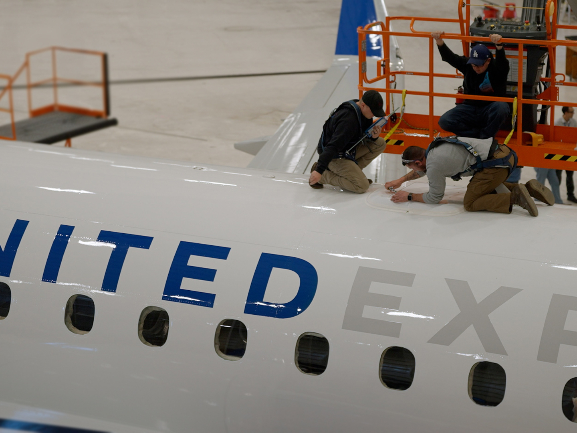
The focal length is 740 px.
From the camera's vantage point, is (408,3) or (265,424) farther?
(408,3)

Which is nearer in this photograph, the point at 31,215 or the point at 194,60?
the point at 31,215

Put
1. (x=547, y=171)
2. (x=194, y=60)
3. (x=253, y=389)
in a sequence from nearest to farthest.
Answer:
1. (x=253, y=389)
2. (x=547, y=171)
3. (x=194, y=60)

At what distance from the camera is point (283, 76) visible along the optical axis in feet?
93.6

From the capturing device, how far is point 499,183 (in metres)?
7.74

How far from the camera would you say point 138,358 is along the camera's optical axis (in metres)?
7.20

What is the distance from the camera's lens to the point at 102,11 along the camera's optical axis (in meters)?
37.8

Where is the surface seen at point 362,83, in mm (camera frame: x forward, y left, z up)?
(9687, -953, 1731)

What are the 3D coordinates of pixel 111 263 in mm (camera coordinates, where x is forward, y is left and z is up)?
(7476, 1799, -480)

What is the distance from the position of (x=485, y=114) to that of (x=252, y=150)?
6769 mm

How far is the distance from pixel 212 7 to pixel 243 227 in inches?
1341

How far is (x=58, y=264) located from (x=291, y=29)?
97.2 feet

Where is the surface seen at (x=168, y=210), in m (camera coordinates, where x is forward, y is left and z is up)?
(7.85, 1.28, 0.07)

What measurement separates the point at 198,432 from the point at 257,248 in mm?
1892

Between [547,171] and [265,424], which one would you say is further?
[547,171]

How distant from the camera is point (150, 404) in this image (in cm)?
726

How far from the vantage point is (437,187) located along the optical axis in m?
7.68

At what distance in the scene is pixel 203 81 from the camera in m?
27.8

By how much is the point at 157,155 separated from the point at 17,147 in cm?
1157

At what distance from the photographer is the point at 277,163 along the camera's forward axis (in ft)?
42.2

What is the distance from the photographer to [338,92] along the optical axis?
15417 mm

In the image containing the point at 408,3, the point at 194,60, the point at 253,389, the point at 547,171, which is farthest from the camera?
the point at 408,3

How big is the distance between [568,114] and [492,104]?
8.10 m
